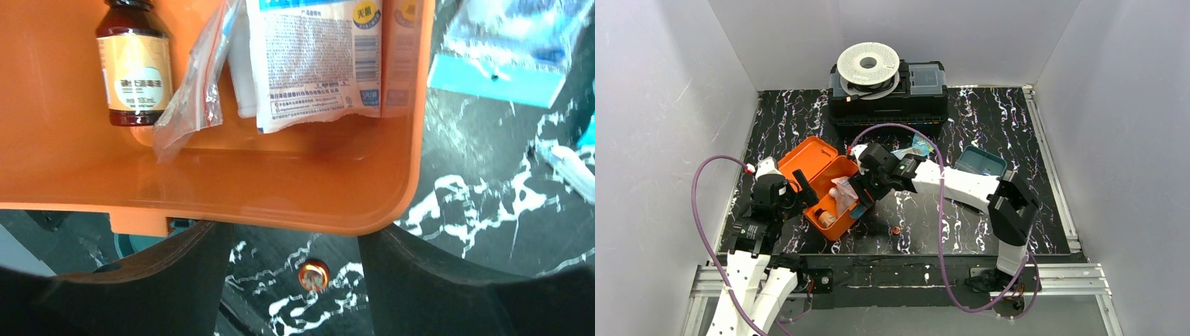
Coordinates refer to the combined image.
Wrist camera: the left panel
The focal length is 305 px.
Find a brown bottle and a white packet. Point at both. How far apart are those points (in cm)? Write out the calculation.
Brown bottle: at (136, 66), depth ~ 19.3 cm
White packet: at (316, 62), depth ~ 16.6 cm
Offset in the image plane ~ 11.4 cm
Depth offset = 19.3 - 16.6 = 2.7 cm
Total distance = sqrt(offset in the image plane**2 + depth offset**2) = sqrt(11.4**2 + 2.7**2) = 11.7 cm
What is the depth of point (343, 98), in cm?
17.5
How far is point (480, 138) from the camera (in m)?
0.210
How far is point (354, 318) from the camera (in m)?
0.268
